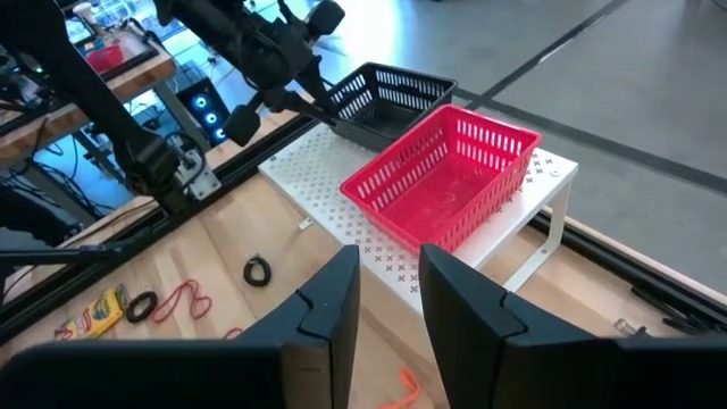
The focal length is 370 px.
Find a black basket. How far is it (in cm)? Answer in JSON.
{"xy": [384, 97], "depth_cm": 51.6}
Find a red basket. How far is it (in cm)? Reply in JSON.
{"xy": [443, 177], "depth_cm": 39.6}
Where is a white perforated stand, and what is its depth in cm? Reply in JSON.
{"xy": [316, 163], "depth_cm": 47.8}
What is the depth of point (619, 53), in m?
2.066
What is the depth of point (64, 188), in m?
1.491
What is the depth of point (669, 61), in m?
1.907
